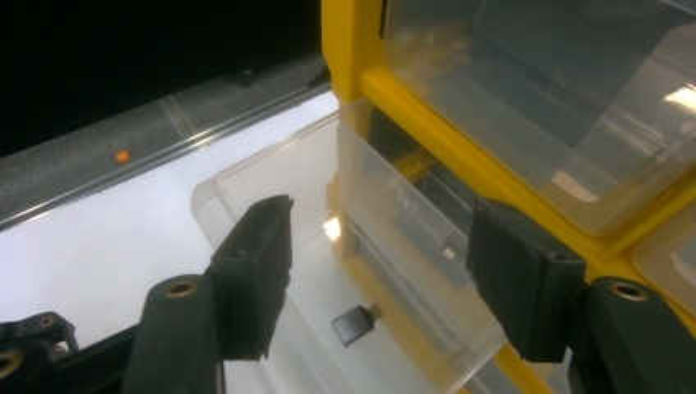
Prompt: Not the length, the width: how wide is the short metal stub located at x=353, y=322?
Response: 1.4 cm

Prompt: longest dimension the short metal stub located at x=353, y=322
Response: 2.5 cm

